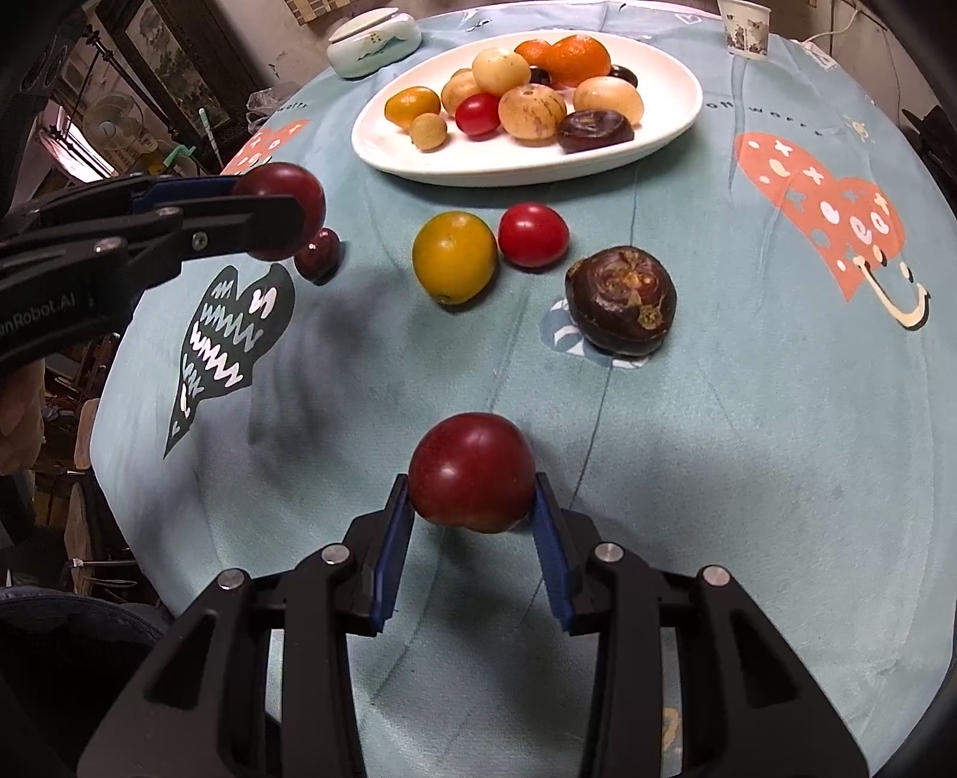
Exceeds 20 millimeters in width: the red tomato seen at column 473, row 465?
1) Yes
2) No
1)
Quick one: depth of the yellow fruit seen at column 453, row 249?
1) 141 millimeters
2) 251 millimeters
1)
